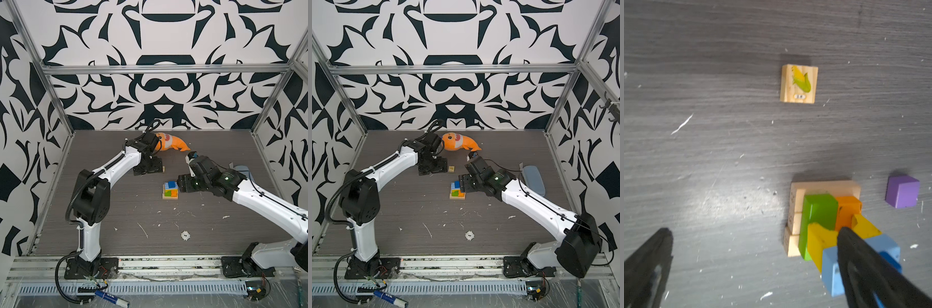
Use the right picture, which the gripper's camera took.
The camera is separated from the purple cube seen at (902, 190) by 0.216 meters.
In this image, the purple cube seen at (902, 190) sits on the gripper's right.
